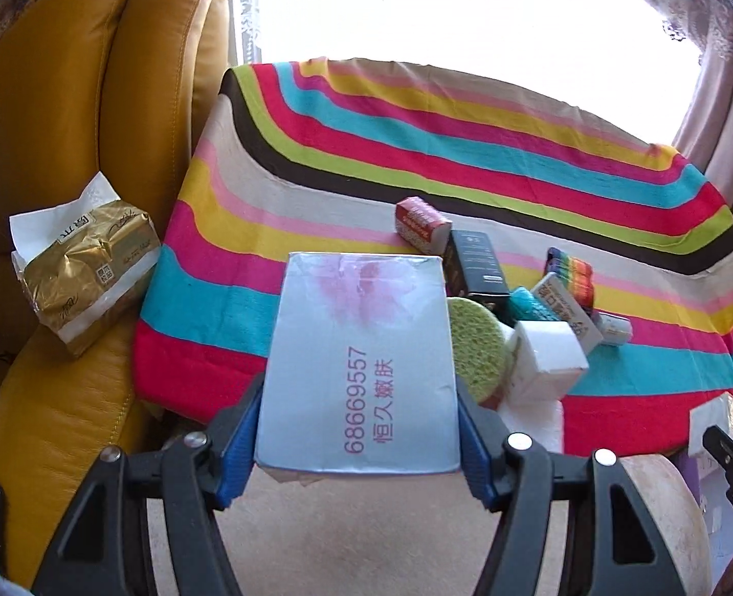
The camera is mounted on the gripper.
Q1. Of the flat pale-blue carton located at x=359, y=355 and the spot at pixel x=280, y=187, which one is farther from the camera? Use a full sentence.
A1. Of the spot at pixel x=280, y=187 and the flat pale-blue carton located at x=359, y=355, the more remote from the camera is the spot at pixel x=280, y=187.

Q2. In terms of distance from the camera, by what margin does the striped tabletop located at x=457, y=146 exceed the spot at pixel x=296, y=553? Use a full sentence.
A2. Measured from the camera, the striped tabletop located at x=457, y=146 sits behind the spot at pixel x=296, y=553 by 36.8 cm.

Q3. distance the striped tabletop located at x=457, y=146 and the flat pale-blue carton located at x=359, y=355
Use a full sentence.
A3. The striped tabletop located at x=457, y=146 and the flat pale-blue carton located at x=359, y=355 are 49.4 cm apart.

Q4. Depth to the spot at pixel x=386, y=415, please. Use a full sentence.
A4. From the lens, the spot at pixel x=386, y=415 is about 9.4 cm away.

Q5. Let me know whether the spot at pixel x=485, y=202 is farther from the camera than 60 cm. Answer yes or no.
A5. No.

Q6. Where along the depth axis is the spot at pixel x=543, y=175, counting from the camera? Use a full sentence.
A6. In this image, the depth of the spot at pixel x=543, y=175 is roughly 45.8 cm.

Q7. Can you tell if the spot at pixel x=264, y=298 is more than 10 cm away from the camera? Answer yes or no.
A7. Yes.

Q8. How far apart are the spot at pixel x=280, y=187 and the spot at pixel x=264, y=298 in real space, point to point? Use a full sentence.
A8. The segment joining the spot at pixel x=280, y=187 and the spot at pixel x=264, y=298 has a length of 16.5 cm.

